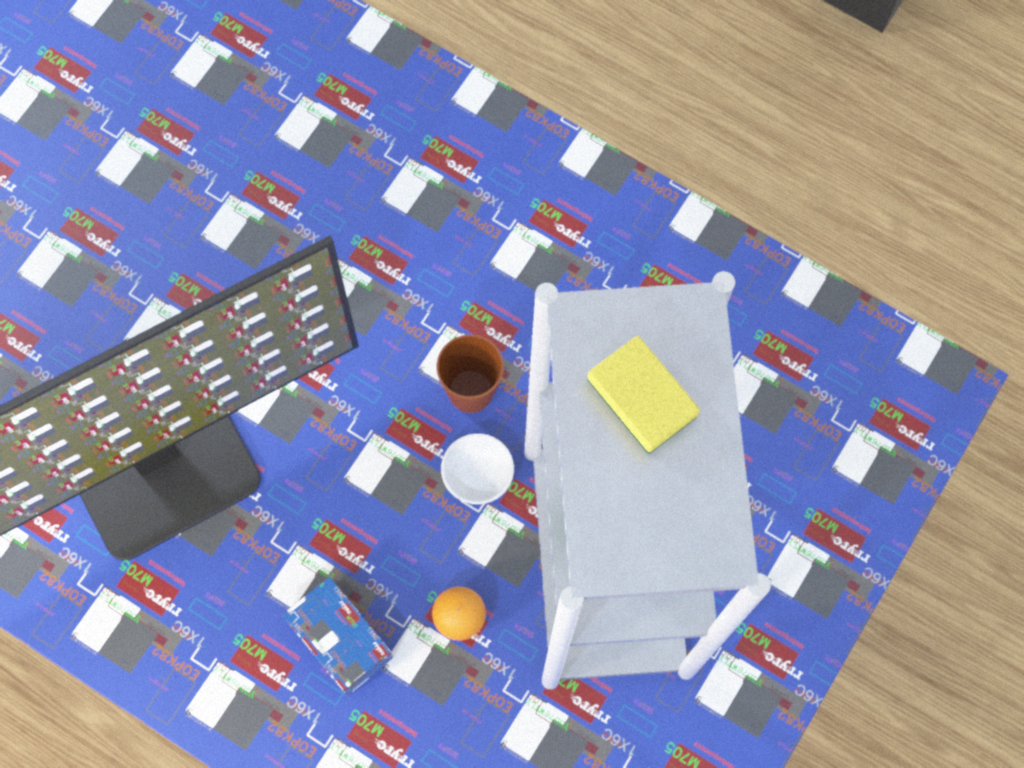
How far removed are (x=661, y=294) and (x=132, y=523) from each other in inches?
34.94

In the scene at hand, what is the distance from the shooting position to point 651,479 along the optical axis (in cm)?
161.0

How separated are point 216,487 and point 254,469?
55mm

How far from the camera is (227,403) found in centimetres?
212.2

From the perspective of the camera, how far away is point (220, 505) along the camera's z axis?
2221mm

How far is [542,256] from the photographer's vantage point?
2.339 metres

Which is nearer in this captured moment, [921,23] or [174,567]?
[174,567]

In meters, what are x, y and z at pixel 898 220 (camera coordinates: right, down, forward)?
(0.754, -0.319, 3.304)

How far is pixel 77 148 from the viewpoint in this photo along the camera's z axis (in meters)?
2.379

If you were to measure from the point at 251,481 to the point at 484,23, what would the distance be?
58.78 inches

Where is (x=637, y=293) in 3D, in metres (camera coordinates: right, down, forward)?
(0.123, -0.089, 1.664)

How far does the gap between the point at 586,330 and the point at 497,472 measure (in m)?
0.621

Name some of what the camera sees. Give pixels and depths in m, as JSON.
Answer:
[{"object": "monitor", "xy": [172, 407], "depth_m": 2.033}, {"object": "bowl", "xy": [477, 469], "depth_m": 2.245}]

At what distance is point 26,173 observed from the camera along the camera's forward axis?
236.7 cm

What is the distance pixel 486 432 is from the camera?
2.265 metres

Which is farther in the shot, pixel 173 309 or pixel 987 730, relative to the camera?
pixel 987 730

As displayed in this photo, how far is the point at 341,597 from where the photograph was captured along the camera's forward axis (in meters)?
2.135
